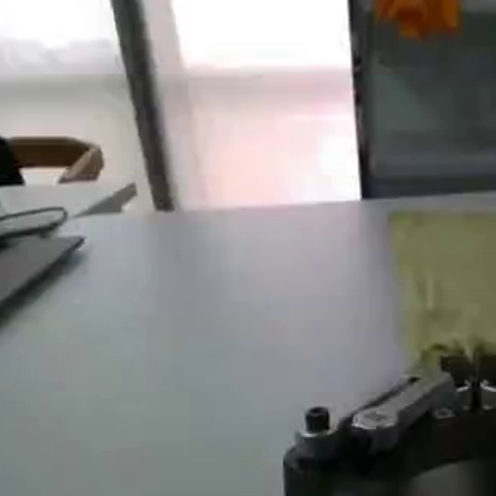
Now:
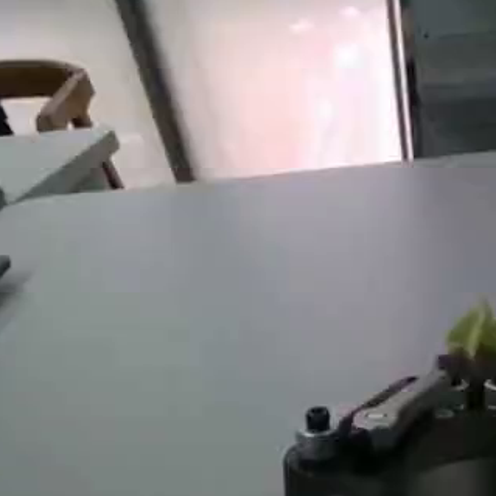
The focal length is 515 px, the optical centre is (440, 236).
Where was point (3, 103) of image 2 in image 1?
[24, 171]
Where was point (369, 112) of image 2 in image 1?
[338, 191]
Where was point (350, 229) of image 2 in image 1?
[293, 231]
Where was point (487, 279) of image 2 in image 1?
[365, 251]
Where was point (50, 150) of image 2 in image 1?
[90, 191]
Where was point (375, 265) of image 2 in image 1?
[303, 246]
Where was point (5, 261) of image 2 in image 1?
[80, 239]
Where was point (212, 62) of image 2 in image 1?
[205, 145]
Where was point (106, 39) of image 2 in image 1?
[117, 123]
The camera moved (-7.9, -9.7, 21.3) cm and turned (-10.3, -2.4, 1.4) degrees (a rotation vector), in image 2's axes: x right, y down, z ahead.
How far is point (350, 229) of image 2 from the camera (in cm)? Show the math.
Match in image 1: (293, 231)
Lens distortion: small
Corrected for the turn = (293, 231) rotated by (10.3, 2.4, -1.4) degrees = (313, 141)
Parallax in y = 141 - 229 = -88 px
Pixels from centre = 141 - 236 = -95 px
Depth = (focal length * move down - pixels from centre * move ahead) / parallax = (515 * (-9.7) - (-95) * 21.3) / (-88) = (-4995.5 - (-2023.5)) / (-88) = -2972 / (-88) = 33.8 cm
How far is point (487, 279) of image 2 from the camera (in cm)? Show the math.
Match in image 1: (365, 251)
Lens distortion: small
Corrected for the turn = (365, 251) rotated by (10.3, 2.4, -1.4) degrees = (386, 160)
Parallax in y = 160 - 279 = -119 px
Pixels from centre = 160 - 236 = -76 px
Depth = (focal length * move down - pixels from centre * move ahead) / parallax = (515 * (-9.7) - (-76) * 21.3) / (-119) = (-4995.5 - (-1618.8)) / (-119) = -3376.7 / (-119) = 28.4 cm
